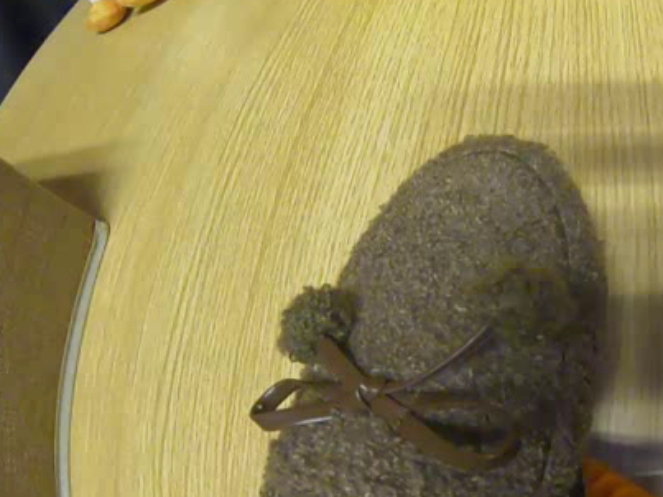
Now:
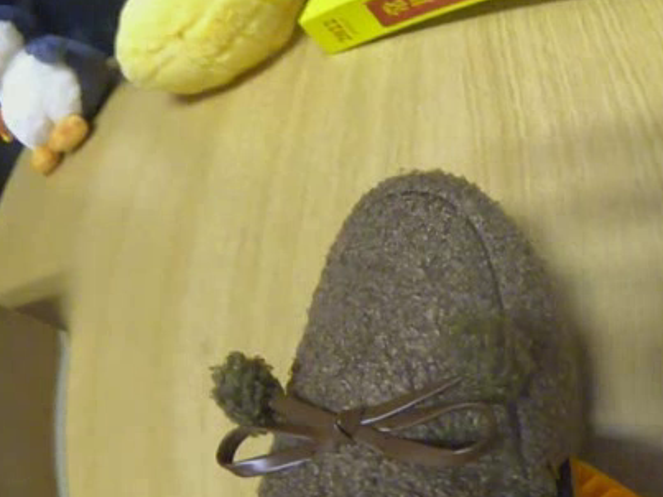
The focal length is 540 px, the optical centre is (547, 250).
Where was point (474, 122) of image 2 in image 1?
out of view
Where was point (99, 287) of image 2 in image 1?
[163, 171]
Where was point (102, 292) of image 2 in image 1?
[169, 177]
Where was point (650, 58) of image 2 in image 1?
out of view
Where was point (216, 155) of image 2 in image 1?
[374, 33]
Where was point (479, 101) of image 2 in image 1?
out of view
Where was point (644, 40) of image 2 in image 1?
out of view
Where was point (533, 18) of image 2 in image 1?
out of view
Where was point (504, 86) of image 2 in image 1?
out of view
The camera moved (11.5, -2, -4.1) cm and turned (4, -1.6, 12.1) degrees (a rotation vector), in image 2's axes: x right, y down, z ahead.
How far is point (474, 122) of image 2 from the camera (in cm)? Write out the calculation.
Match in image 1: out of view, so can't triangulate
Depth by eye ≈ 26.8 cm
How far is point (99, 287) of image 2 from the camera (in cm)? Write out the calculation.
Match in image 1: (163, 171)
Lens distortion: too large to triangulate
Depth by eye ≈ 29.1 cm
